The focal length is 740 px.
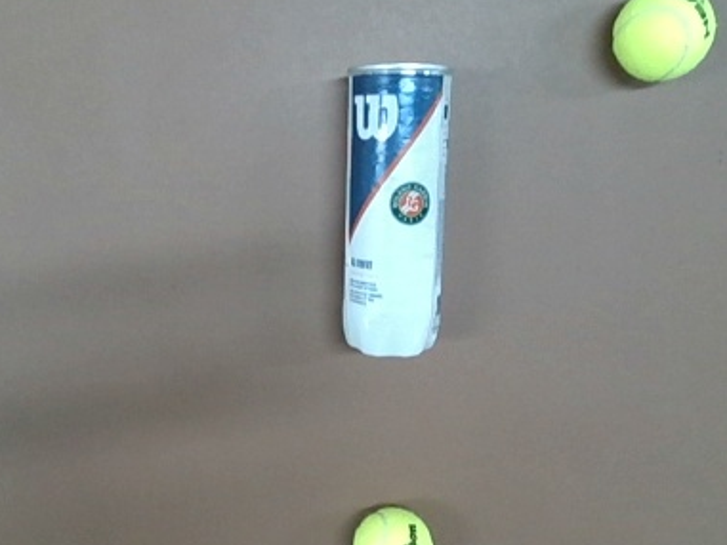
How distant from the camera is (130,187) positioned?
578mm

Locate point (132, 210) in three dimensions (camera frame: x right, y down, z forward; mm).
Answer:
(-186, -49, 582)

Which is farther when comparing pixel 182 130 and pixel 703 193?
pixel 703 193

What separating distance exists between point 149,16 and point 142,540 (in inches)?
17.50

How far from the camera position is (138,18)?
1.821ft

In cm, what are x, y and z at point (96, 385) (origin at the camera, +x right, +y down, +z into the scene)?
(-22.8, 9.7, 60.6)

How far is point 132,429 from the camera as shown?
2.023ft

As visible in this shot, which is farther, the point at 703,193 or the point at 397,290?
the point at 703,193

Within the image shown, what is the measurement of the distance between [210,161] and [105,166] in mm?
83

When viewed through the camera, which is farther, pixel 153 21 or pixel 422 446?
pixel 422 446

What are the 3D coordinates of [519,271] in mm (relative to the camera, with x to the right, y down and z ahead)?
(126, 0, 620)

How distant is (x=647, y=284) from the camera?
2.068ft

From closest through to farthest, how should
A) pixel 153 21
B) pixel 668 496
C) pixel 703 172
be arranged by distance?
pixel 153 21, pixel 703 172, pixel 668 496

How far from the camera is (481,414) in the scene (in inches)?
25.23

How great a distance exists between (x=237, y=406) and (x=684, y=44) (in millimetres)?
435

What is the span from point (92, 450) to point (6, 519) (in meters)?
0.107

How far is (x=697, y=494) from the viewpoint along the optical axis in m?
0.671

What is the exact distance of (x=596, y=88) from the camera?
1.957 feet

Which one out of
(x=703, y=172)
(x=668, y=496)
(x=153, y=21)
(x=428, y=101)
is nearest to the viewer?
(x=428, y=101)

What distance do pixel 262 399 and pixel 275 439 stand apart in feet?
0.126

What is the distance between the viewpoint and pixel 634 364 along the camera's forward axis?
2.109 ft

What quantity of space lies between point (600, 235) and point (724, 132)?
121mm

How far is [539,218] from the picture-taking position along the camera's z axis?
613mm
